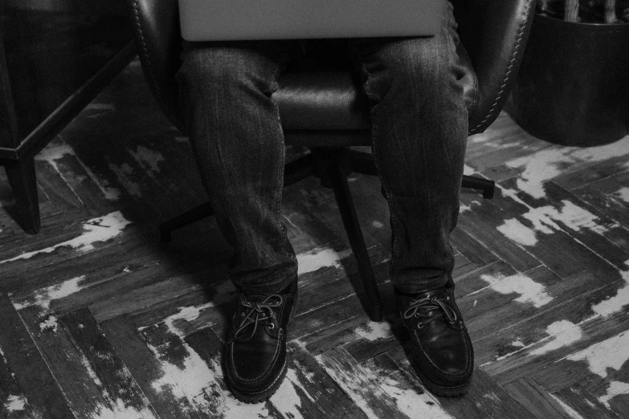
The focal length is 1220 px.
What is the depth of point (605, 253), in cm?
232.1
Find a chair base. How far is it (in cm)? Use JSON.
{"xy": [335, 181], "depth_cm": 231.9}
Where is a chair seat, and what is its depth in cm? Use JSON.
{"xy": [337, 98], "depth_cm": 197.0}
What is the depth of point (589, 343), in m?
2.08
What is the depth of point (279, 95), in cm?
196.8
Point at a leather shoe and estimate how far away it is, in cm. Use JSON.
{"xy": [259, 343], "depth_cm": 197.1}
